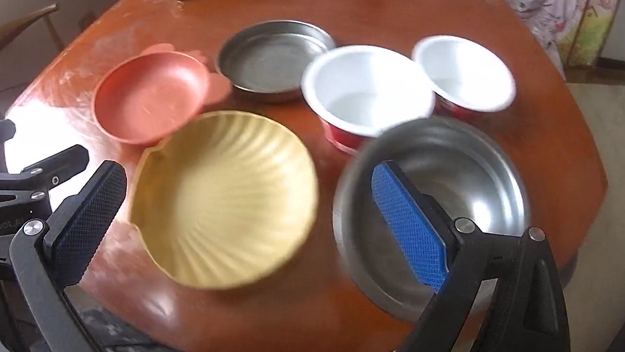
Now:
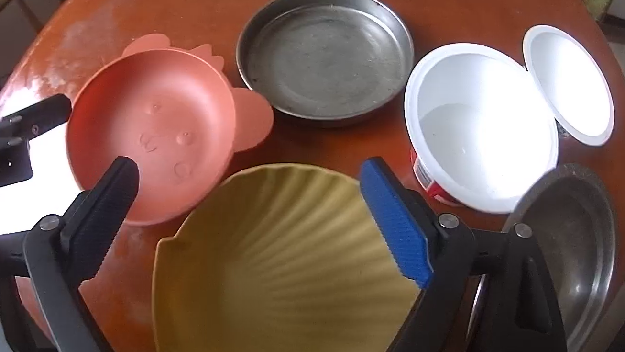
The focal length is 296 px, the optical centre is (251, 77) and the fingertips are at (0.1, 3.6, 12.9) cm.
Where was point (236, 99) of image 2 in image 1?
[210, 78]
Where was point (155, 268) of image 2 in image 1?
[140, 169]
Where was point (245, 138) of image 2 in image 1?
[210, 97]
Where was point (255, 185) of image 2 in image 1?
[213, 123]
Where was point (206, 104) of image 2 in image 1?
[192, 84]
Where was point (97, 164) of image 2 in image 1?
[113, 122]
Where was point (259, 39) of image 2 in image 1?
[234, 51]
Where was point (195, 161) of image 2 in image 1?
[179, 117]
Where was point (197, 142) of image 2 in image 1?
[183, 107]
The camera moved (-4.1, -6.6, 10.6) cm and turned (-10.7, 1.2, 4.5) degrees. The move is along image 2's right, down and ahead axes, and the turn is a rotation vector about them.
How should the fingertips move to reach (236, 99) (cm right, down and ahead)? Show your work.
In image 1: (210, 78)
Lens distortion: small
Corrected for the turn = (210, 78) rotated by (10.7, -1.2, -4.5) degrees = (201, 26)
Shift in y = 26 - 99 = -73 px
Pixels from centre = 26 - 77 = -51 px
Depth = (focal length * move down - pixels from centre * move ahead) / shift = (296 * (-6.6) - (-51) * 10.6) / (-73) = (-1953.6 - (-540.6)) / (-73) = -1413 / (-73) = 19.4 cm
Right of the camera = (x - centre x) * depth / focal length = (236 - 251) * 19.4 / 296 = -1.0 cm
Down from the camera = (y - centre y) * depth / focal length = (99 - 77) * 19.4 / 296 = 1.4 cm
From the fingertips = (right, down, depth) - fingertips = (-1.0, 1.4, 19.4) - (0.1, 3.6, 12.9) = (-1.1, -2.2, 6.5) cm
Between the fingers? no
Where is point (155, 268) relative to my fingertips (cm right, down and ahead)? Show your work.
In image 1: (140, 169)
Lens distortion: too large to triangulate
Depth by eye: about 12.9 cm
Right of the camera: about -5.2 cm
Down from the camera: about 10.3 cm
From the fingertips = (right, down, depth) - fingertips = (-5.2, 10.3, 12.9) - (0.1, 3.6, 12.9) = (-5.3, 6.7, 0.0) cm
Between the fingers? no
